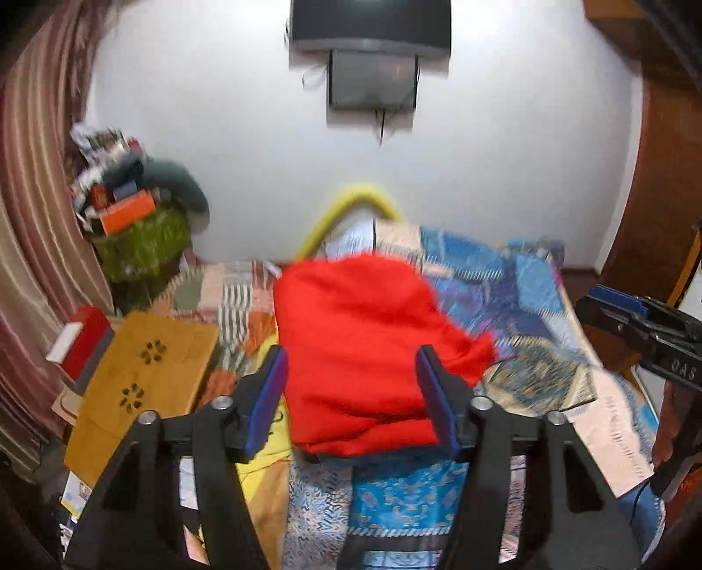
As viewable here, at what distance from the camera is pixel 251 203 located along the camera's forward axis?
1.310 metres

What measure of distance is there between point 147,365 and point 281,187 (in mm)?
1058

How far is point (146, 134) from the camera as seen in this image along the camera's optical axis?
3.198ft

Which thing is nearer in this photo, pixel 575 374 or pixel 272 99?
pixel 575 374

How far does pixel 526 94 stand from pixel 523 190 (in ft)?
1.916

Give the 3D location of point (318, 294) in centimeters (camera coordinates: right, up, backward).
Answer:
(-3.8, -1.3, -30.5)

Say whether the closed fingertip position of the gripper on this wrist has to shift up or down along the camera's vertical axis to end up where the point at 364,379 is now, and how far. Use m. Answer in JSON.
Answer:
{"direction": "down", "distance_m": 0.050}

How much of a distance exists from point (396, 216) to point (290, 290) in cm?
117.2

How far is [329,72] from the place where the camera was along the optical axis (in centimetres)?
90.0

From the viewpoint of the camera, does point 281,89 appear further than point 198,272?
Yes

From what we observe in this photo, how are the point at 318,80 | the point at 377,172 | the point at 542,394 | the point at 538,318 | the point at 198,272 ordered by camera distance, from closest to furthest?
the point at 542,394 < the point at 538,318 < the point at 198,272 < the point at 318,80 < the point at 377,172

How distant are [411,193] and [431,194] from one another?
11.3cm

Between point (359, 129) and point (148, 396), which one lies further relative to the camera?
point (359, 129)

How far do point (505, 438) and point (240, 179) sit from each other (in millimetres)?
1440

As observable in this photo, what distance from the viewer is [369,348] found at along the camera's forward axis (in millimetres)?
264

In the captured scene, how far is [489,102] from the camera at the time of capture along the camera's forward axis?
1.012 metres

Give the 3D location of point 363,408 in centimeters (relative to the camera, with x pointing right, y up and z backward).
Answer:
(1.0, -10.5, -21.0)

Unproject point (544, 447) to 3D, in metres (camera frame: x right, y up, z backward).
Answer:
(0.059, -0.050, -0.055)

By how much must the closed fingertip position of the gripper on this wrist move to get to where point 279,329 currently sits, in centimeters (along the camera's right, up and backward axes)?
(-7.3, -1.2, -13.3)

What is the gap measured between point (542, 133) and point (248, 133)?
5.262ft

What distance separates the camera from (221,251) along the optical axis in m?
1.464

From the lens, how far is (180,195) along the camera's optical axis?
3.523 ft

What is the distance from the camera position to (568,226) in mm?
1432

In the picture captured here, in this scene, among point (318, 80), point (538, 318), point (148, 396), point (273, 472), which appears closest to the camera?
point (273, 472)

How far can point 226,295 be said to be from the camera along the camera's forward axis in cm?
79.1

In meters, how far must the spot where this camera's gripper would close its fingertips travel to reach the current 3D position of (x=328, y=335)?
0.133

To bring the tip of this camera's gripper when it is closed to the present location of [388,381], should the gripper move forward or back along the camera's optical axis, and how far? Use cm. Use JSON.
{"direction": "forward", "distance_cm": 10.1}
